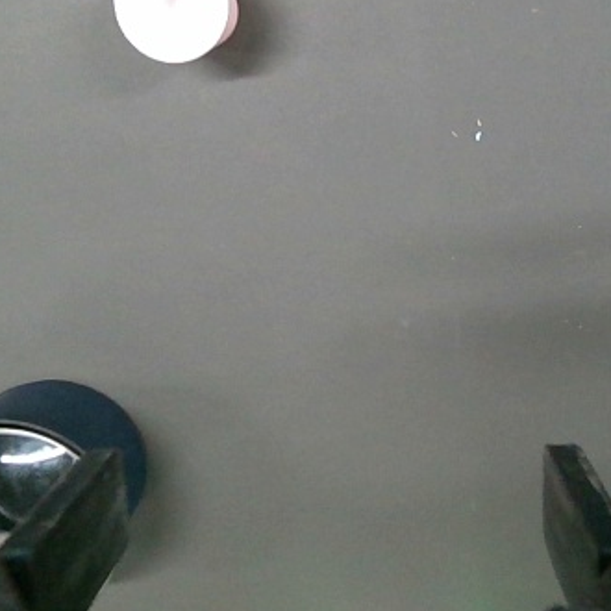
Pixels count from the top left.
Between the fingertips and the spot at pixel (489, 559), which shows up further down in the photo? the spot at pixel (489, 559)
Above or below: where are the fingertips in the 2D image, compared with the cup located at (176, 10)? below
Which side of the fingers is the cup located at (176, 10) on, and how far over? left: 134 mm
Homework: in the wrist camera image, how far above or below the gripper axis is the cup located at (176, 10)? up: 181 mm
